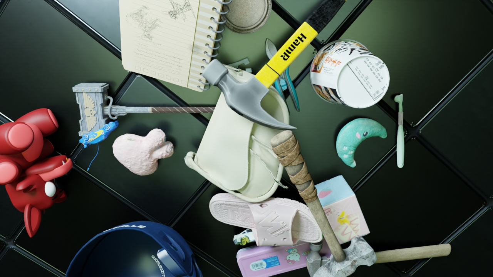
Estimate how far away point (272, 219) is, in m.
0.66
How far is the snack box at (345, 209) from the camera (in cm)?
71.4
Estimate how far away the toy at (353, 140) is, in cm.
70.2
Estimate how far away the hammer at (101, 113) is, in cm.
67.8
